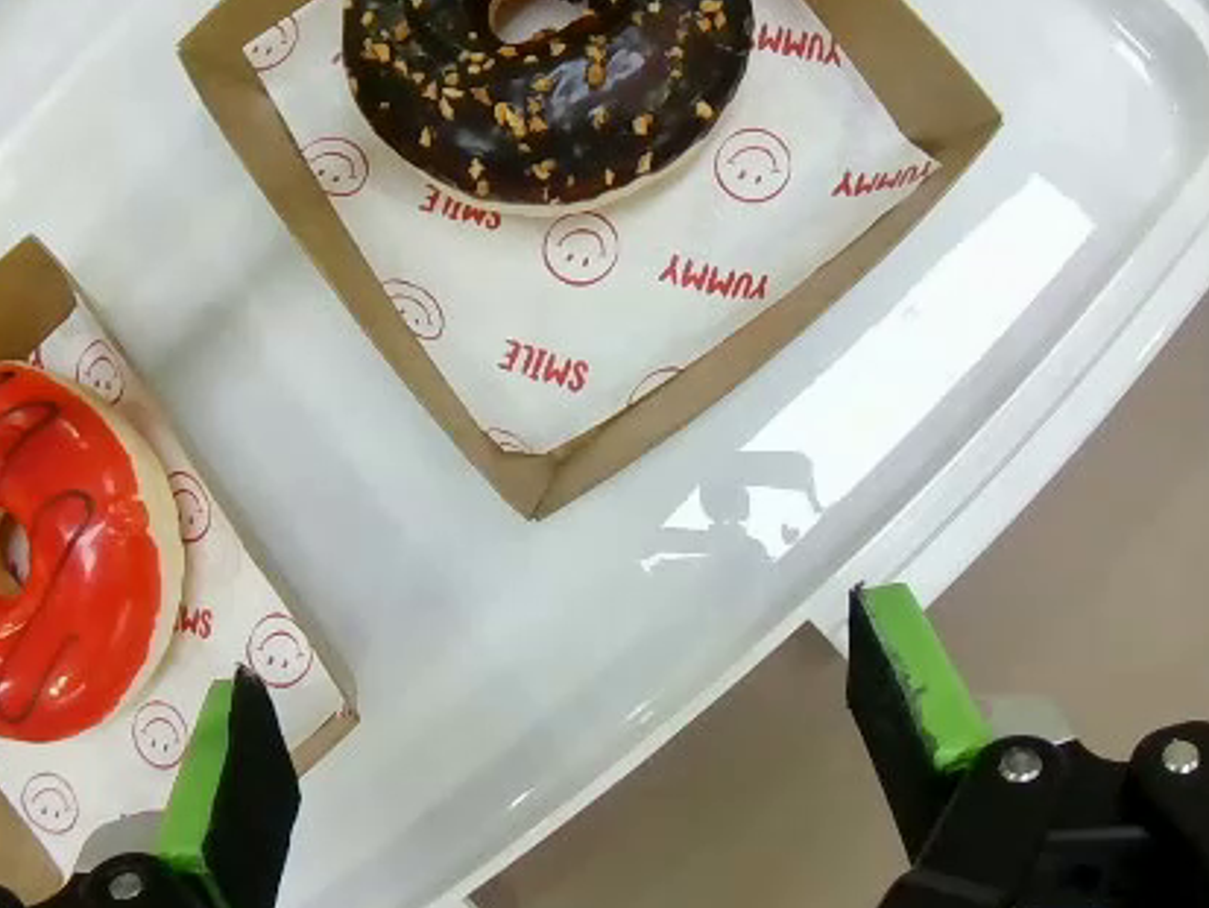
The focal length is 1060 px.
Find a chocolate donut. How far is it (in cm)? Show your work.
Pixel: (575, 112)
Edges: (346, 19), (750, 19)
Size in pixels = 750 - 346 = 404 px
Real size: about 9.0 cm
Distance from the camera = focal length * real size / size in pixels = 1060 * 9.0 / 404 = 23.6 cm
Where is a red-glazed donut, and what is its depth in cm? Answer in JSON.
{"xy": [39, 657], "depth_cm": 23.0}
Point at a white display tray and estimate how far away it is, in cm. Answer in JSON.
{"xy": [528, 657], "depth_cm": 23.2}
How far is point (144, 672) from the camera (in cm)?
24.2
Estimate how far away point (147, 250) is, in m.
0.266
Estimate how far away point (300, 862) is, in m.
0.235
